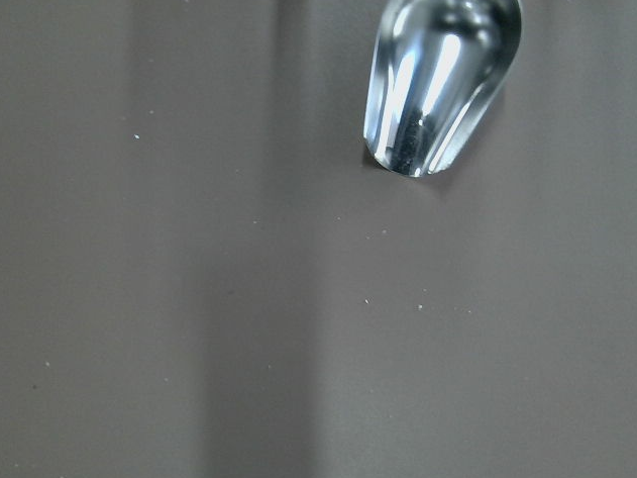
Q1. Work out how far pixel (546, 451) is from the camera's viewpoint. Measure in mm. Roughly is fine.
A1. 348

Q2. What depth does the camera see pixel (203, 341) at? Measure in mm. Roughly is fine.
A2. 370

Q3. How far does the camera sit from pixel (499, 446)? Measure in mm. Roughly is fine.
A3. 351

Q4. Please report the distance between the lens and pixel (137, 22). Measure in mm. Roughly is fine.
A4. 384

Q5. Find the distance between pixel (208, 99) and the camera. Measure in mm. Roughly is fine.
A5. 377

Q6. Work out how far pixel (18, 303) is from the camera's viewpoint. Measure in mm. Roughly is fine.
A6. 381

